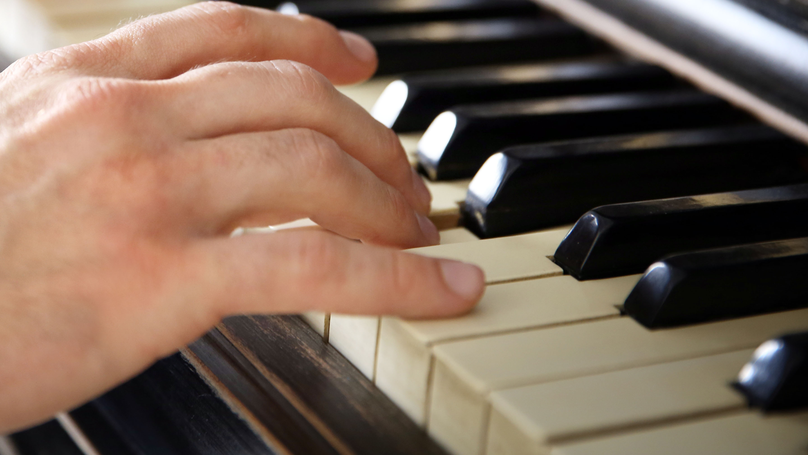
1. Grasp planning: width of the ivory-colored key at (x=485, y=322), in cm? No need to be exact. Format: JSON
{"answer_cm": 2}
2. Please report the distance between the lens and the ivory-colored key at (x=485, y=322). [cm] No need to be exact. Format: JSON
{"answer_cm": 35}
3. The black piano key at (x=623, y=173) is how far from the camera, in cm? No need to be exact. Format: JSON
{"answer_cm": 40}
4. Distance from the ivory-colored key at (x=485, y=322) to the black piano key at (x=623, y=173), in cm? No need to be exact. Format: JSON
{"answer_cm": 7}
